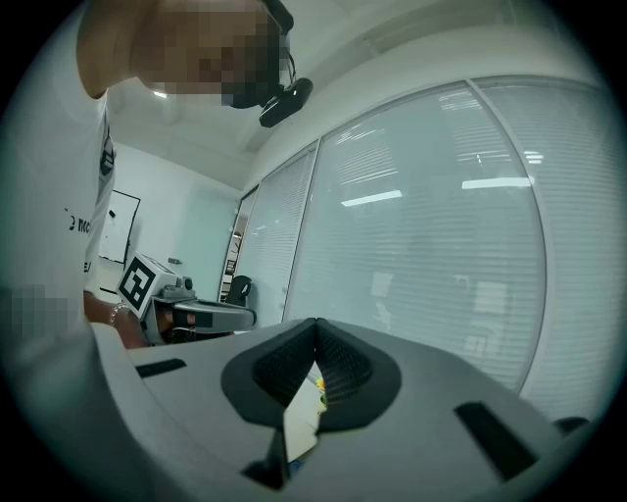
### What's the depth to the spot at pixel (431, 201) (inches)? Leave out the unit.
16.5

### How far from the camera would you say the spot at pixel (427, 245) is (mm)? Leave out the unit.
410

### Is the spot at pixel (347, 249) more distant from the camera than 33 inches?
no

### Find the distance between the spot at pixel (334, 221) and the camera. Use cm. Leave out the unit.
72.5

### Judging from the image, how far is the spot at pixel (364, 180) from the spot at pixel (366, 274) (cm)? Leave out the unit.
42.6

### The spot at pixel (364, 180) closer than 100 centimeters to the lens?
yes

